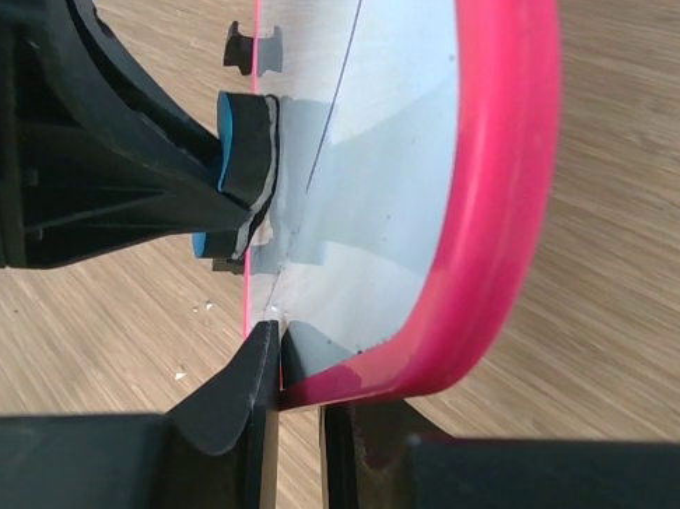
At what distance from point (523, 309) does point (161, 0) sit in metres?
0.399

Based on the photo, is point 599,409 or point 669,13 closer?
point 599,409

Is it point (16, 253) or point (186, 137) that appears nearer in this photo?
point (16, 253)

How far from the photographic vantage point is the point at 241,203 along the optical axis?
193mm

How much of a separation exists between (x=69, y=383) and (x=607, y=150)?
386 millimetres

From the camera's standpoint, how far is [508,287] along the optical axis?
66 millimetres

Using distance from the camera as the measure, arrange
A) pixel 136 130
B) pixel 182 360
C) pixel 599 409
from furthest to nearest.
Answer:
pixel 182 360, pixel 599 409, pixel 136 130

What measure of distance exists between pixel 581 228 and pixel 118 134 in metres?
0.200

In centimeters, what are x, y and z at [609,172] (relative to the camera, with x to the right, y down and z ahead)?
(12.0, -3.6, 25.0)

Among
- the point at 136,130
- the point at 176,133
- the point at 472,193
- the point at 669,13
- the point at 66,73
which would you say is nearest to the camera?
the point at 472,193

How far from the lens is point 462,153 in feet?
0.207

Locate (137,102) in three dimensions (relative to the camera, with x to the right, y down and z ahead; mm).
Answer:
(-60, -45, 160)

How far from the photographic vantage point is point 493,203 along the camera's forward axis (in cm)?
6.2

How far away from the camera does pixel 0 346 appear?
1.512 feet

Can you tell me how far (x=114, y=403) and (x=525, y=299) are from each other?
0.283 m

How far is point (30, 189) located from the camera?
0.150 m

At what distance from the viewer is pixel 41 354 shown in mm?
429

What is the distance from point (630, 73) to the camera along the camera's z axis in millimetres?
257

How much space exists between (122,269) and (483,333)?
0.381 meters

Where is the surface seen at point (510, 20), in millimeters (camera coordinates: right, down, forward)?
(18, -26, 61)

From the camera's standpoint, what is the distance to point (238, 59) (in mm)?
371

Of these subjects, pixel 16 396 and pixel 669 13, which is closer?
pixel 669 13

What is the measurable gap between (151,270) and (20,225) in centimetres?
24.7
